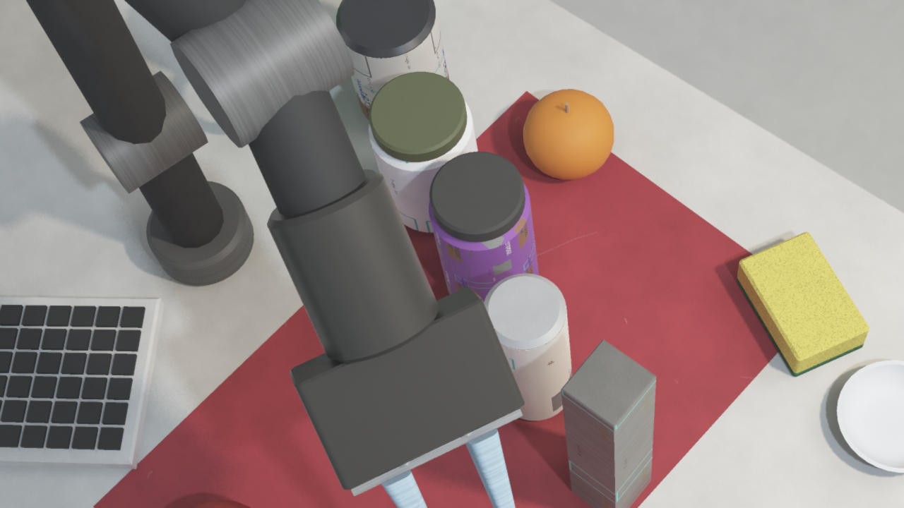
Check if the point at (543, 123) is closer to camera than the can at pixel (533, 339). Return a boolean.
False
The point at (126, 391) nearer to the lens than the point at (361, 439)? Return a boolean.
False
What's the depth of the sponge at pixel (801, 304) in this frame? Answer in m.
~0.990 m
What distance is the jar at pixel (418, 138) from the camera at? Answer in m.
~0.985 m
